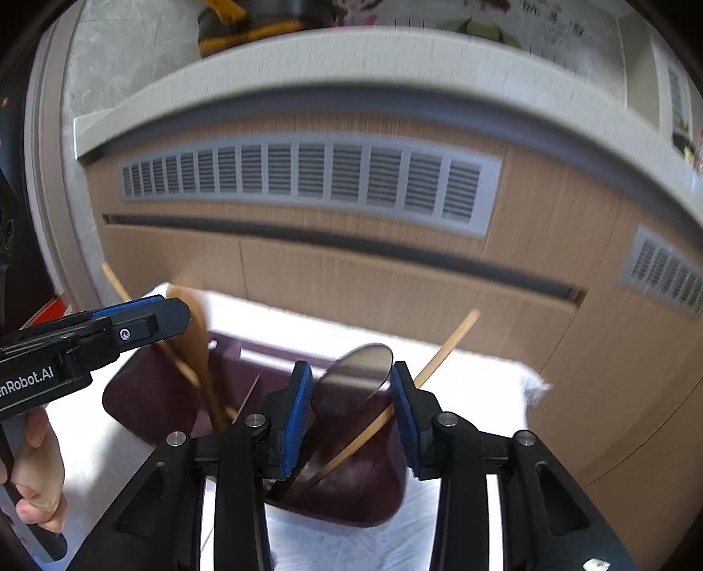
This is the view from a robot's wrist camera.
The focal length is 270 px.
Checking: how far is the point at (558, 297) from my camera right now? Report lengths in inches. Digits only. 10
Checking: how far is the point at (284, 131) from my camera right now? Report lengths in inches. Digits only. 9
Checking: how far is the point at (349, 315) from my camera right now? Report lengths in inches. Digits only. 13
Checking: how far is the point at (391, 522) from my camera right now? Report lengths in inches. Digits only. 6
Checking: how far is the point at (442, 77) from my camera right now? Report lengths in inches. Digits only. 6
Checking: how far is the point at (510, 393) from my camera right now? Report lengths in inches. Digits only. 10
